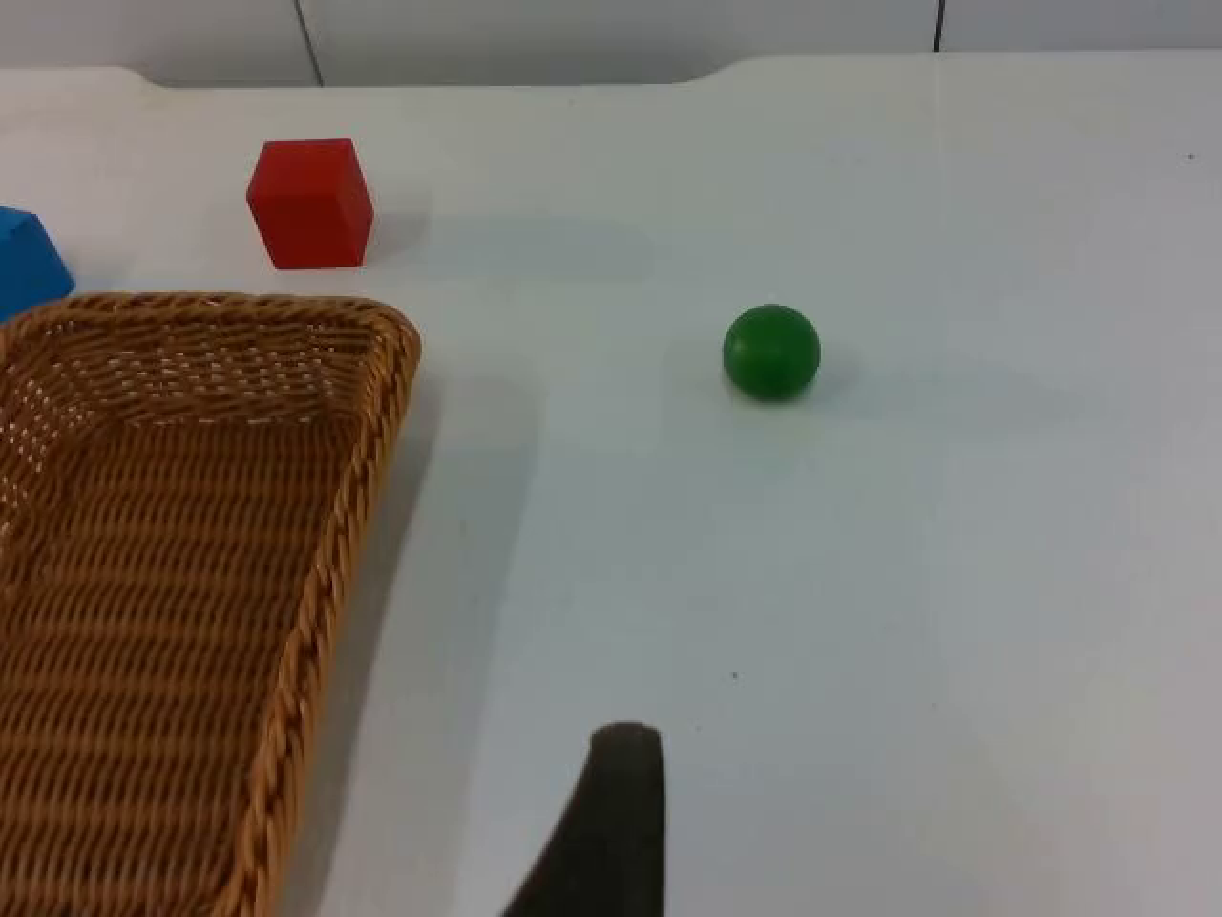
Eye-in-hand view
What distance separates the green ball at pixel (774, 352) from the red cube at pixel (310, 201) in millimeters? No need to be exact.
Just about 255 mm.
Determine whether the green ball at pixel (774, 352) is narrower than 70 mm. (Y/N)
Y
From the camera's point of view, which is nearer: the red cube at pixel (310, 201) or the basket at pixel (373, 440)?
The basket, by the look of it.
